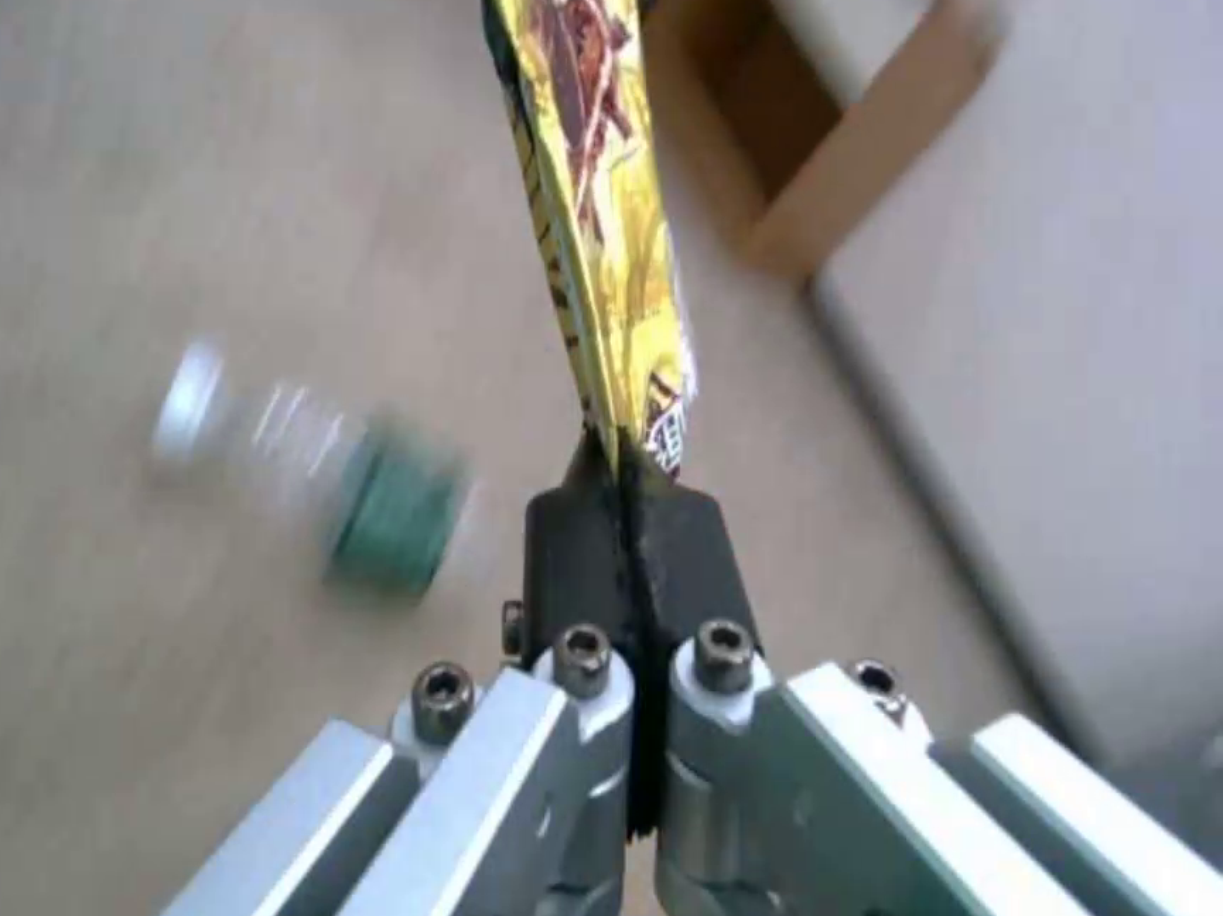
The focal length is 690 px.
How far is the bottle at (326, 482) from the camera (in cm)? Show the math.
True size ≈ 16.5 cm
Edge pixels: (159, 416), (452, 533)
Apparent size = √((452 − 159)² + (533 − 416)²) = 315 px
Depth = focal length × true size ÷ apparent size = 690 × 16.5 ÷ 315 = 36.1 cm
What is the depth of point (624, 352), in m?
0.140
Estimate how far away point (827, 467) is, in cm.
112.1
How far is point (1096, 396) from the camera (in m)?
1.130
